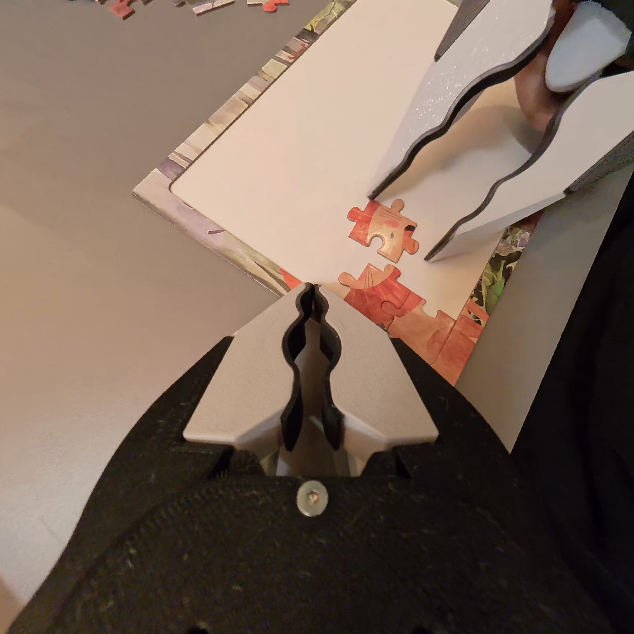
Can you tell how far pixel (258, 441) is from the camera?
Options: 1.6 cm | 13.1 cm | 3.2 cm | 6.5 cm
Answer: 6.5 cm
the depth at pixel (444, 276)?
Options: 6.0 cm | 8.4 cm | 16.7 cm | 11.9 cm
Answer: 16.7 cm
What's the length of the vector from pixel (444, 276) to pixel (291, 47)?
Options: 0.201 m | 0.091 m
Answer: 0.201 m
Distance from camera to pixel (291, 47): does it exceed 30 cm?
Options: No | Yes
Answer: No
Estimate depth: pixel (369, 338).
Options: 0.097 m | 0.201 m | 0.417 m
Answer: 0.097 m
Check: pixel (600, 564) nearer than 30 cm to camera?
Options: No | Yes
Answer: Yes
